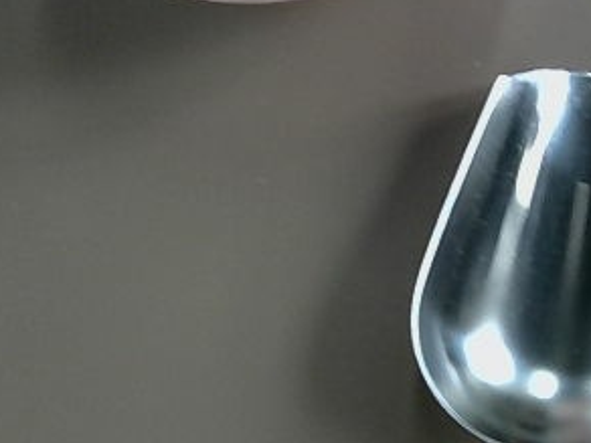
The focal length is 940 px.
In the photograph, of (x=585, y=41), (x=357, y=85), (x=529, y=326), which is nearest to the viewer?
(x=529, y=326)

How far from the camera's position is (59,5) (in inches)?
17.33

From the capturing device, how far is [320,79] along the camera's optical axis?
0.403 meters

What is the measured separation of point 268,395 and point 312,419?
0.022m

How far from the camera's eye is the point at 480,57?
1.251ft

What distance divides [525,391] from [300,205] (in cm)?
12.4

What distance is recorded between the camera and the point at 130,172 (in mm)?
421

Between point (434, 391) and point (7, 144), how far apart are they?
22.8 cm

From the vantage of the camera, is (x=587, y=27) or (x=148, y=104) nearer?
(x=587, y=27)

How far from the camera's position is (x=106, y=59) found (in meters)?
0.430

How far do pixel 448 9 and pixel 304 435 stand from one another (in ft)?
0.614

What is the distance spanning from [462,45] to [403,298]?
0.108 metres

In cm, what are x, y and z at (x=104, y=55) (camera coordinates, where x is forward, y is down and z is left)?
(43.0, -7.4, 8.4)

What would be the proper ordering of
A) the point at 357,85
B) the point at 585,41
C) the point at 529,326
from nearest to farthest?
the point at 529,326
the point at 585,41
the point at 357,85

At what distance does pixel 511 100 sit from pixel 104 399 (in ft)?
0.701

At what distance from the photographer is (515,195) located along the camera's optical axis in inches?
13.54

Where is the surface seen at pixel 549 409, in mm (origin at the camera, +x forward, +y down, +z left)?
(327, 67, -90)

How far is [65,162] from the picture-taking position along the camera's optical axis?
16.97 inches

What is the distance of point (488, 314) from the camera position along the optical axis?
1.115ft

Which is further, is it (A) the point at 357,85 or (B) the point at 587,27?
(A) the point at 357,85

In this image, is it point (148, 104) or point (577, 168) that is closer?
point (577, 168)

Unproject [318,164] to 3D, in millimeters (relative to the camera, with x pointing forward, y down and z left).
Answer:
(395, -24, -10)

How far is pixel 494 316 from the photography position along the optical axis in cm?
33.9
